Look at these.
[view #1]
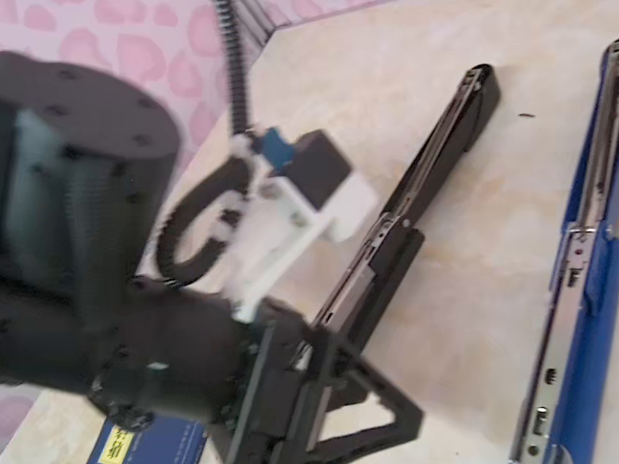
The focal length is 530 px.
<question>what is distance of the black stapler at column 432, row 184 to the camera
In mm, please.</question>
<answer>414 millimeters</answer>
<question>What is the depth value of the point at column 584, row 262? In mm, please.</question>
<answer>297 millimeters</answer>
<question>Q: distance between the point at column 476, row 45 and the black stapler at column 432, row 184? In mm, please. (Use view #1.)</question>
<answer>168 millimeters</answer>
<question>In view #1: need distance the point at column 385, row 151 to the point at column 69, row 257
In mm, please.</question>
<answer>365 millimeters</answer>
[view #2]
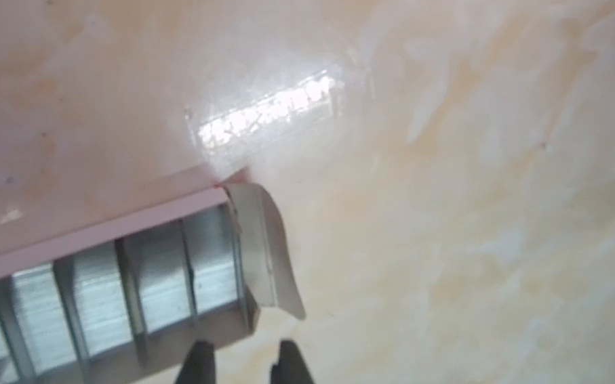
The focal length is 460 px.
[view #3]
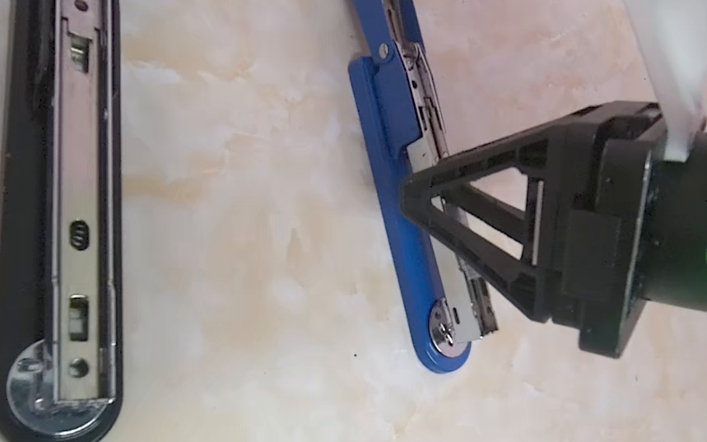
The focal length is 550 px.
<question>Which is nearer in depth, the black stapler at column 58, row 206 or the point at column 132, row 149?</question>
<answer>the black stapler at column 58, row 206</answer>
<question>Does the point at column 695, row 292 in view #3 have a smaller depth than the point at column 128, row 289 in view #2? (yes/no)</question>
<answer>no</answer>
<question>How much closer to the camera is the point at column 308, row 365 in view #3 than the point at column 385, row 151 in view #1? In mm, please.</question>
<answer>268 millimeters</answer>
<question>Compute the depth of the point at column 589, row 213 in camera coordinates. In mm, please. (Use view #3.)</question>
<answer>163 millimeters</answer>
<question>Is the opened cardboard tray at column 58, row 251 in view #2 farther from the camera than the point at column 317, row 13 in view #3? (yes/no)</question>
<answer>no</answer>
